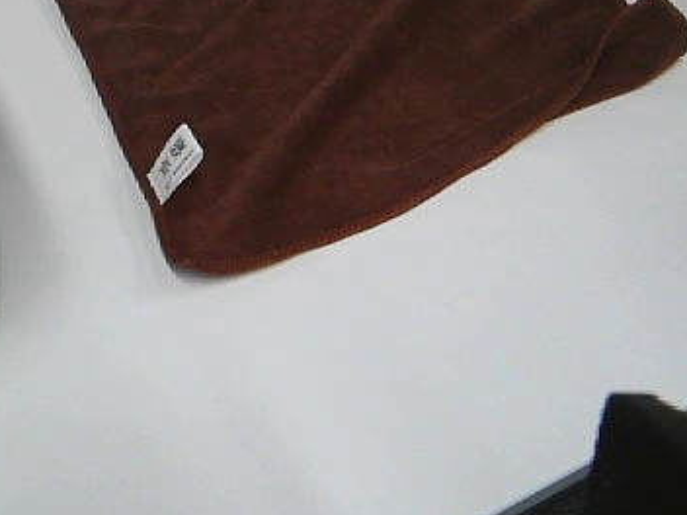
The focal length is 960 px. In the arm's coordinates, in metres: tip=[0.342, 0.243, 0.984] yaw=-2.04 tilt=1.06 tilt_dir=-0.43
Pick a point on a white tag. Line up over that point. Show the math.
White tag: pixel (178, 158)
Where the gripper would land: below the image
Offset right in the image: about -0.029 m
Offset up in the image: about 0.268 m
Image right, in the arm's axes = (cos(yaw), sin(yaw)) = (cos(-2.04), sin(-2.04)) = (-0.452, -0.892)
Image up, in the arm's axes = (-sin(yaw), cos(yaw)) = (0.892, -0.452)
Move = offset right * image right + offset up * image up = -0.029 * (-0.452, -0.892) + 0.268 * (0.892, -0.452) = (0.252, -0.095) m
New position = tip + move = (0.342, 0.243) + (0.252, -0.095) = (0.594, 0.148) m
Distance to move = sqrt(0.252^2 + (-0.095)^2) = 0.269 m
Lined up already (within 0.02 m)? 0.269 >= 0.02, so no
